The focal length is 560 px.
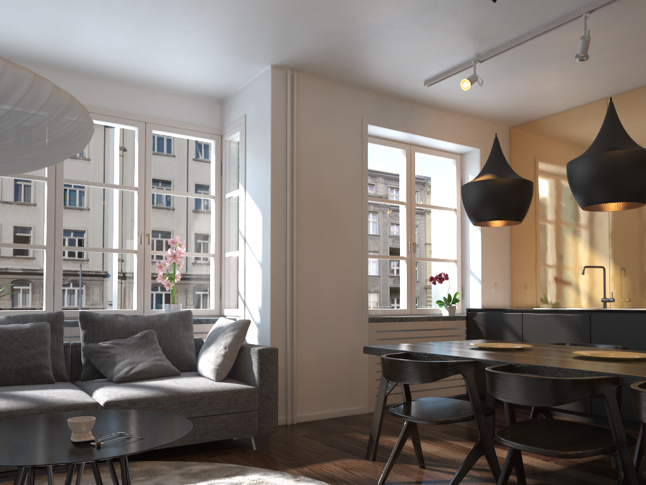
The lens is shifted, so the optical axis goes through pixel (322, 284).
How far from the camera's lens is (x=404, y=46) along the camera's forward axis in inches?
158

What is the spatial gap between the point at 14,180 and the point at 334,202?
56.4m

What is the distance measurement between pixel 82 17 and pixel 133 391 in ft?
7.96

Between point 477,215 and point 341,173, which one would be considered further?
point 341,173

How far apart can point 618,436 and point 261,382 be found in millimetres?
2130

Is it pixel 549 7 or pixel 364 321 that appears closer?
pixel 549 7

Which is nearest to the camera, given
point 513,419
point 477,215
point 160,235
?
point 513,419

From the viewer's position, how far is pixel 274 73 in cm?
436

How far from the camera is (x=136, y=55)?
4.17 m

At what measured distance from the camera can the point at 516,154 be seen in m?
5.83

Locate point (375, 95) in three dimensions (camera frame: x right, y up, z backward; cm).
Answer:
(46, 167, -491)

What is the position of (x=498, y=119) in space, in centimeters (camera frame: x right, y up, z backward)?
(178, 166, -564)

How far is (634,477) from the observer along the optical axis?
212 centimetres

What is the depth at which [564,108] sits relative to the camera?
533cm

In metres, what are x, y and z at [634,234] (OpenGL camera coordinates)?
(2.68, 0.43, -4.79)

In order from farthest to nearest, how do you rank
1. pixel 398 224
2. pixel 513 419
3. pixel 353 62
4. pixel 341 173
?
1. pixel 398 224
2. pixel 341 173
3. pixel 353 62
4. pixel 513 419

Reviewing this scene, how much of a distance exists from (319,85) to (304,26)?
2.84 feet

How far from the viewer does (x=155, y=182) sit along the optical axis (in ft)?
174

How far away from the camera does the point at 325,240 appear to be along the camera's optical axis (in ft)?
15.1

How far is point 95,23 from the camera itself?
3695 mm

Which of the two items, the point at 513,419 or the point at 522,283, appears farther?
the point at 522,283

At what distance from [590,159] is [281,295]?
2436mm

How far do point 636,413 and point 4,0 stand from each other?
4002 mm
